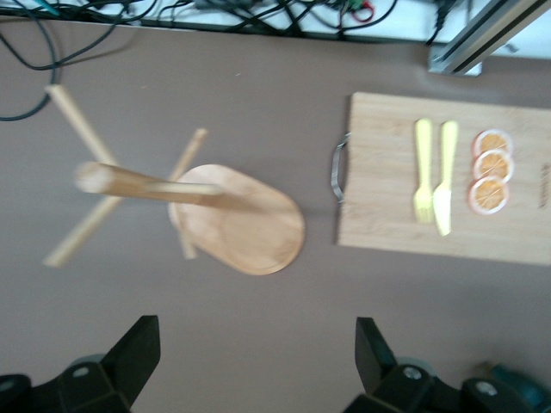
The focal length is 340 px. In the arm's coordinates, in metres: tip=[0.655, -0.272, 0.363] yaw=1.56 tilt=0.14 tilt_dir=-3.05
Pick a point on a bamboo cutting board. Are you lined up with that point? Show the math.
Bamboo cutting board: at (377, 215)
Where the gripper would land: (275, 261)
Offset right in the picture ≈ 0.157 m
Offset up in the picture ≈ 0.069 m
Picture right, in the arm's axes = (cos(yaw), sin(yaw)) = (cos(1.56), sin(1.56)) = (0.011, 1.000)
Picture up, in the arm's axes = (-sin(yaw), cos(yaw)) = (-1.000, 0.011)
Move = offset right × picture right + offset up × picture up = 0.157 × (0.011, 1.000) + 0.069 × (-1.000, 0.011) = (-0.067, 0.158) m
Goal = tip + move = (0.655, -0.272) + (-0.067, 0.158) = (0.588, -0.114) m
Distance to move = √((-0.067)² + 0.158²) = 0.172 m
Lined up (within 0.02 m)? 0.172 ≥ 0.02, so no
